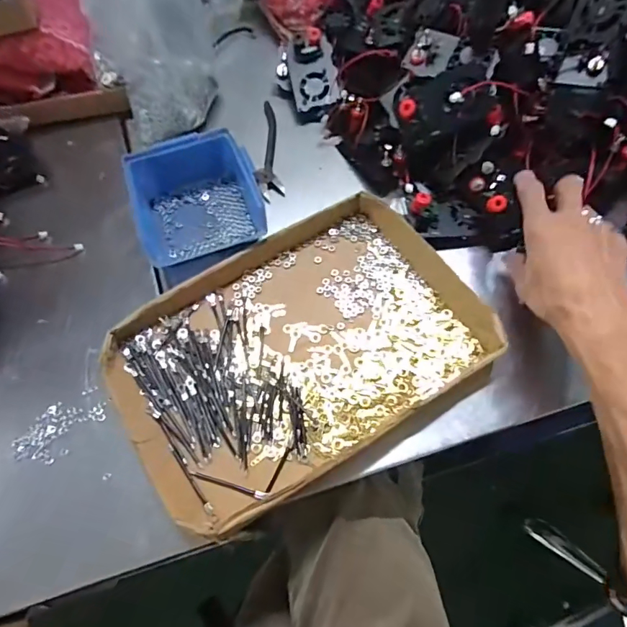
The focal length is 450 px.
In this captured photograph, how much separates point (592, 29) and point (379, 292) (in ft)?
1.128

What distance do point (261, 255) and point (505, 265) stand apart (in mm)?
254

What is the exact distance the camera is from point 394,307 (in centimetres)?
46.3

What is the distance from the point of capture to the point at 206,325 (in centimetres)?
45.2

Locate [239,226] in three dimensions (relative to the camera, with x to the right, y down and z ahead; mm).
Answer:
(-85, -97, 515)

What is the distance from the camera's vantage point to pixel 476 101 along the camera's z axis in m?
0.484

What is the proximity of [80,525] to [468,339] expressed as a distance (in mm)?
400

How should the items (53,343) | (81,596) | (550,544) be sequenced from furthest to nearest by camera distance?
(550,544) → (81,596) → (53,343)

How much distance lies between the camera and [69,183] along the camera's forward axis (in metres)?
0.556

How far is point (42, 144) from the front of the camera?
0.559m

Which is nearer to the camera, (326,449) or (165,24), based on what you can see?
(326,449)

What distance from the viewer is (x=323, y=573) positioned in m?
0.408

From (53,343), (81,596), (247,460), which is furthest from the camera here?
(81,596)

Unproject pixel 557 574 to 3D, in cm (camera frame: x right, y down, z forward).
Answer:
(56.1, 60.4, 100.3)

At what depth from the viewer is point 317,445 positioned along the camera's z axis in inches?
15.60

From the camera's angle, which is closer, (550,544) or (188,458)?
(188,458)

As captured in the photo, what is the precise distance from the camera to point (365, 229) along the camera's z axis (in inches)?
19.92

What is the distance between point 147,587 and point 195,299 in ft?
2.144

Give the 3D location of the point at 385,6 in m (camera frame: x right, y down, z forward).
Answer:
(0.089, -0.381, 0.603)

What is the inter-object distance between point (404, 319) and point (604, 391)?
18.0 cm

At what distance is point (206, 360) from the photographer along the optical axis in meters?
0.431

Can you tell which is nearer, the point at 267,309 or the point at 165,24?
the point at 267,309

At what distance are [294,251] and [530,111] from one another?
0.932 feet
